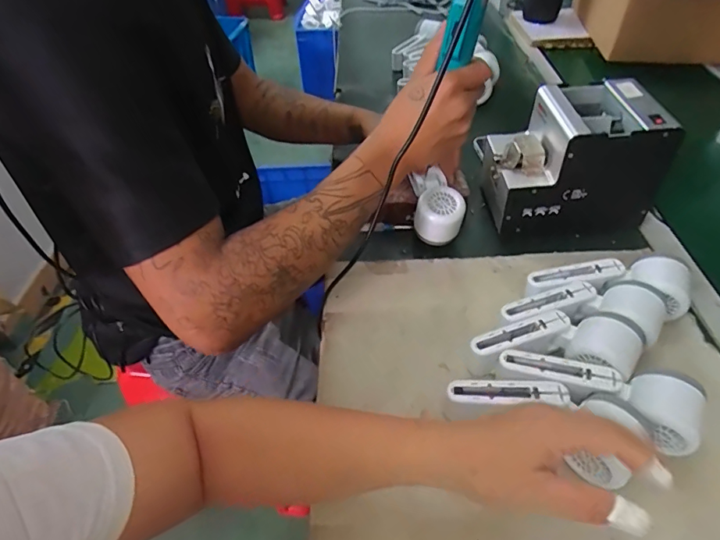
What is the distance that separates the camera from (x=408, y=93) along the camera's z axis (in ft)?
1.540

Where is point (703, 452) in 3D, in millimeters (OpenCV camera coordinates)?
(292, 155, 396)

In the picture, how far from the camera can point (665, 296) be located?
476 mm

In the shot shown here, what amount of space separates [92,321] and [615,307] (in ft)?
2.193

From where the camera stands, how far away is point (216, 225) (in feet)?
1.398

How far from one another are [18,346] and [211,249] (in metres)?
1.357

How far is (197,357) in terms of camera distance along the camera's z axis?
68.0 cm

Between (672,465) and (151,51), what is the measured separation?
25.07 inches

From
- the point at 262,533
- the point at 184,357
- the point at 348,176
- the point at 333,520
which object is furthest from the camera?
the point at 262,533

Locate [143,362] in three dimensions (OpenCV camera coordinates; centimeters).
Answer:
(-32.0, 13.7, 68.7)

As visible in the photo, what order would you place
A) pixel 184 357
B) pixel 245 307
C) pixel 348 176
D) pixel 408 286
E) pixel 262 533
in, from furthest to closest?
pixel 262 533
pixel 184 357
pixel 408 286
pixel 348 176
pixel 245 307

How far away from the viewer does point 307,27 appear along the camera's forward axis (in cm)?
218.8

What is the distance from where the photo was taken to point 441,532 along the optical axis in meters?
0.368

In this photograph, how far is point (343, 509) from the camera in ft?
1.252

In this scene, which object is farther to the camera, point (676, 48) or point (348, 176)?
point (676, 48)

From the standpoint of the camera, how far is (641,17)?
0.853 m

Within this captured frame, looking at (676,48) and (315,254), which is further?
(676,48)

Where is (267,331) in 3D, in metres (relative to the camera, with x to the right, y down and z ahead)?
(-0.138, 0.091, 0.693)

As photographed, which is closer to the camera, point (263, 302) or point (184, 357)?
point (263, 302)

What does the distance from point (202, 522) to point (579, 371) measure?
3.063 feet

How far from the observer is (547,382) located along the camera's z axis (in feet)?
1.356

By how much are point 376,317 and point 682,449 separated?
0.303 metres

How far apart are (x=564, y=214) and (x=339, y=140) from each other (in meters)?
0.339
